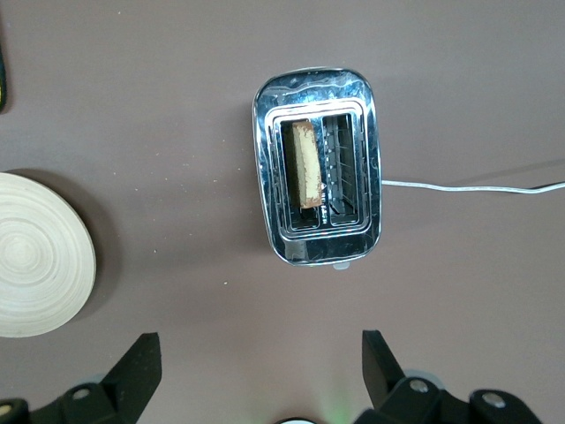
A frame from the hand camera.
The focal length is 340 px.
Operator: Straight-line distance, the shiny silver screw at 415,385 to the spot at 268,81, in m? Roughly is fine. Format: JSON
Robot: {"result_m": 0.37}
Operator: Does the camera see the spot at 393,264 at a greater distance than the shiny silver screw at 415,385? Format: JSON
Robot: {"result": true}
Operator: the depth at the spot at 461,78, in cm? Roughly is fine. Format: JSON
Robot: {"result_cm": 58}
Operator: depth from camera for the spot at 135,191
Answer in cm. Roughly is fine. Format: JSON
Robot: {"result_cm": 61}
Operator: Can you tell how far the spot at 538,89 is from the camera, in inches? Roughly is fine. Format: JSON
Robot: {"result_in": 23}
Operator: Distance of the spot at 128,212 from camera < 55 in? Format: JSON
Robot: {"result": true}
